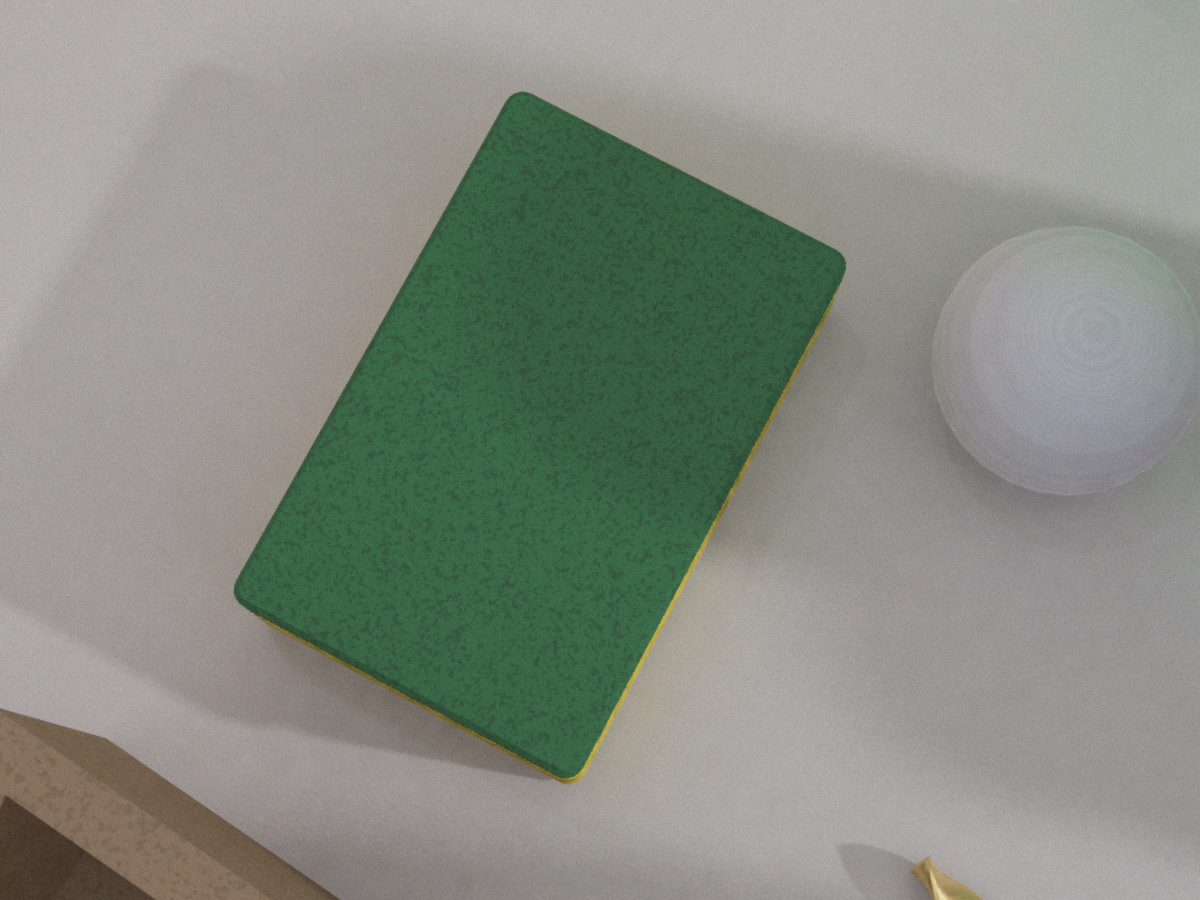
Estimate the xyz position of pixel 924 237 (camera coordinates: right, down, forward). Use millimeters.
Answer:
(55, -36, 412)

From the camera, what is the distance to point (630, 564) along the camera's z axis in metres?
0.372

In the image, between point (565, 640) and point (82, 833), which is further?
point (565, 640)

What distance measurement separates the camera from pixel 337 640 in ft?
1.215

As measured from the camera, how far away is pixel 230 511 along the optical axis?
1.327 feet

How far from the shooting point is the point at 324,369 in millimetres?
409

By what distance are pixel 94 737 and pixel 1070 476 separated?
0.159 m

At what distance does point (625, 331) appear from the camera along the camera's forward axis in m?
0.379

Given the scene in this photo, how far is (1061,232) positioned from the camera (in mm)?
379

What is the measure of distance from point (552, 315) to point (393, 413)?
0.029 meters

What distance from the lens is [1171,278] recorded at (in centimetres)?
37.6

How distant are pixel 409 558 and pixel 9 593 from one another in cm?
7.5

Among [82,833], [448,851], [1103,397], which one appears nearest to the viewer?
[82,833]

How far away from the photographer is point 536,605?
371mm

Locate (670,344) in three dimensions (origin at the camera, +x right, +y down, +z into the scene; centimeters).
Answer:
(1.1, -1.6, 37.8)

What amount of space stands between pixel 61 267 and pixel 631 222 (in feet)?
0.332

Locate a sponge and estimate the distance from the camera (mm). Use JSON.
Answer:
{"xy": [542, 436], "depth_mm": 376}

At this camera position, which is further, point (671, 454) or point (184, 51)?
point (184, 51)
